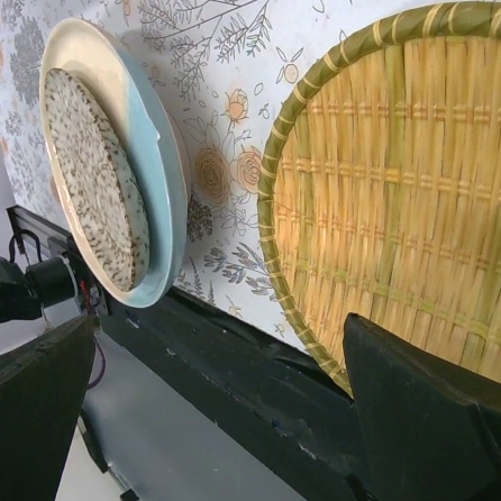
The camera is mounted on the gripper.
How far does the hand have to reach forward to get level with the pale plate at (79, 47)? Measure in centimetres. No need to be exact. Don't use digits.

twenty-two centimetres

Operator question: is the pale plate at (79, 47) to the gripper's left in this view? Reply YES or NO.

YES

Along the gripper's forward direction, how far do the fingertips have left to the woven yellow plate at (420, 202)? Measure in centimetres. No need to be exact. Don't use digits.

six centimetres

Estimate how far the woven yellow plate at (420, 202) sits to the left or right of the gripper tips. Measure in centimetres. No need to be exact. Don't use digits.

right by eight centimetres

